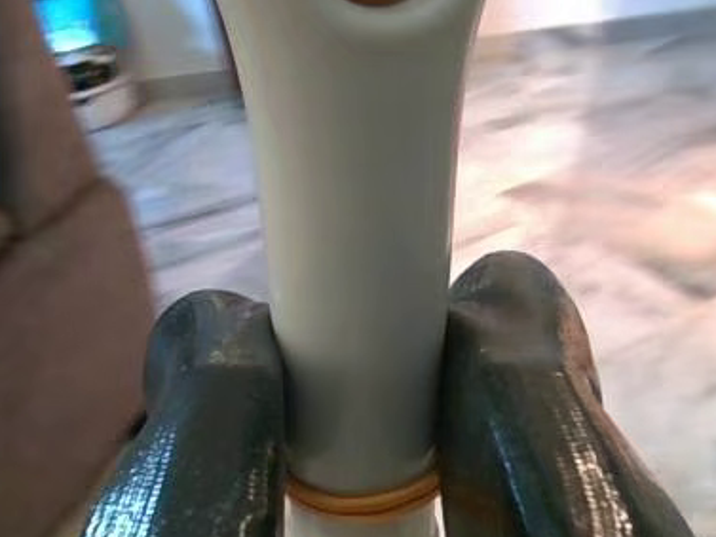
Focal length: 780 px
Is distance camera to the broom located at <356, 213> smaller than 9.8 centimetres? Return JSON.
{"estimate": true}
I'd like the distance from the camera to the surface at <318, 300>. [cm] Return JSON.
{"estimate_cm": 8.1}
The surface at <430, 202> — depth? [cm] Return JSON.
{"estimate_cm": 7.8}
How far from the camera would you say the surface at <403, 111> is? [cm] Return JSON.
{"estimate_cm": 7.0}
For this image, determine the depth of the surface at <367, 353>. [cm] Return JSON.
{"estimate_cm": 8.4}
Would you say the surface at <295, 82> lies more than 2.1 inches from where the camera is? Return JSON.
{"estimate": true}
